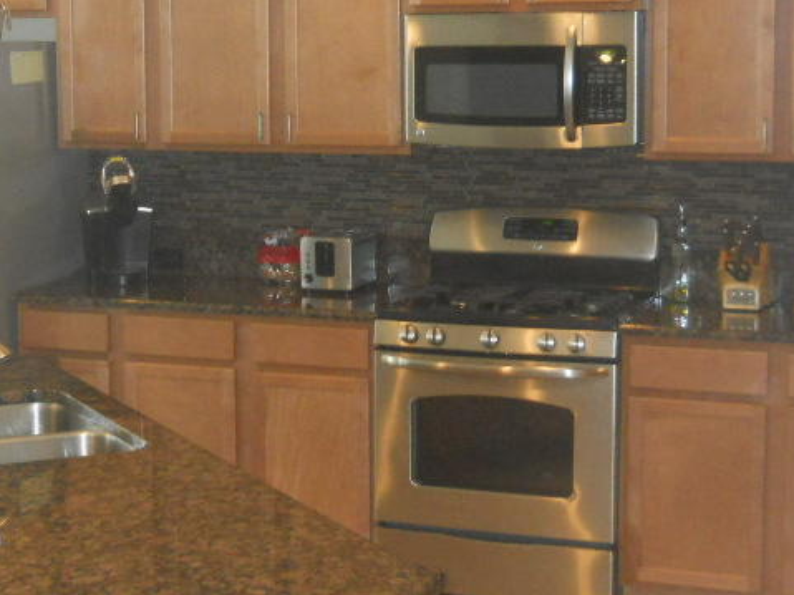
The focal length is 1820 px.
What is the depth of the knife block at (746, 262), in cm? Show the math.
Endpoints: (744, 221), (748, 314)
True size ≈ 29.4 cm
Size in pixels = √((748 − 744)² + (314 − 221)²) = 93 px
Distance = focal length × true size ÷ size in pixels = 1820 × 29.4 ÷ 93 = 575.4 cm
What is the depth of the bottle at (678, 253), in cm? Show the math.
Endpoints: (684, 203), (673, 302)
True size ≈ 32.0 cm
Size in pixels = √((684 − 673)² + (302 − 203)²) = 100 px
Distance = focal length × true size ÷ size in pixels = 1820 × 32.0 ÷ 100 = 582.4 cm
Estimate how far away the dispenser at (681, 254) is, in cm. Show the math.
Endpoints: (684, 202), (672, 303)
True size ≈ 32.3 cm
Size in pixels = √((684 − 672)² + (303 − 202)²) = 102 px
Distance = focal length × true size ÷ size in pixels = 1820 × 32.3 ÷ 102 = 576.3 cm
